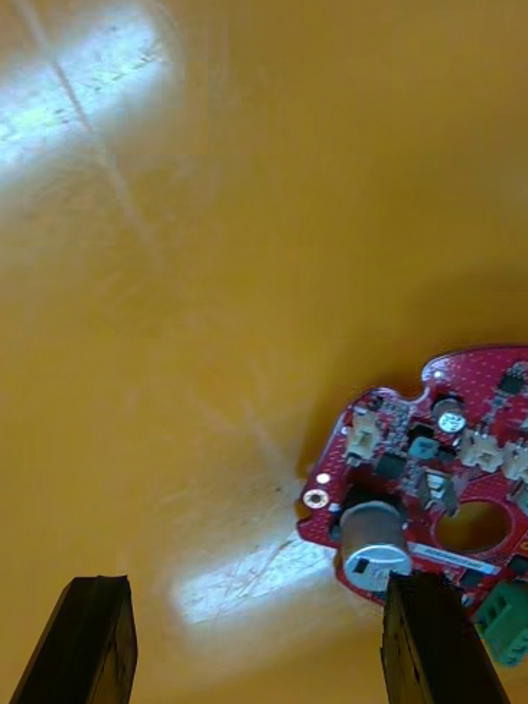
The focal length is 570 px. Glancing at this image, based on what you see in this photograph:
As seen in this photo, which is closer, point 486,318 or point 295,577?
point 486,318

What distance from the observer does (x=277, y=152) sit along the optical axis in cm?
12.6

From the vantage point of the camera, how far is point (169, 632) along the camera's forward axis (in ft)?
0.566

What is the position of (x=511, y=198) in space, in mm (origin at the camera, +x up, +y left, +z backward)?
(36, -58, -130)

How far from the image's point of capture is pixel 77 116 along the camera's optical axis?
0.124m

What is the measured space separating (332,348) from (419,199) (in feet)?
0.135

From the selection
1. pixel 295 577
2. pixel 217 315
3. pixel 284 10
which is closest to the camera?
pixel 284 10

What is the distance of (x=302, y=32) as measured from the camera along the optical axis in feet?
0.388

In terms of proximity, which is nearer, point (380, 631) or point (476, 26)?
point (476, 26)

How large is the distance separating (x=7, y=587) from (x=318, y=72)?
0.162 m

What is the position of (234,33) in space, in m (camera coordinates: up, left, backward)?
(0.068, 0.006, -0.118)

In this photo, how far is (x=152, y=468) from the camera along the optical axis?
0.154 m

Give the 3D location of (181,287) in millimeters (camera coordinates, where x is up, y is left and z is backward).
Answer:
(16, 20, -137)

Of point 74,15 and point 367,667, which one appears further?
point 367,667

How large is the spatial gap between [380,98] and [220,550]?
0.125 meters

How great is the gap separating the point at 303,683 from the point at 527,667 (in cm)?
6.9

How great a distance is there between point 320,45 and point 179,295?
0.065m

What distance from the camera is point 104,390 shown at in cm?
14.6

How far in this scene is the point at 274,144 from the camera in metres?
0.126

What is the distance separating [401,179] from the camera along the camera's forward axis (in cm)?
12.9

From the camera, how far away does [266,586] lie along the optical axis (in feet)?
0.546

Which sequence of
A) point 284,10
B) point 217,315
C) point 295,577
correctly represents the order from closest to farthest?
point 284,10 → point 217,315 → point 295,577
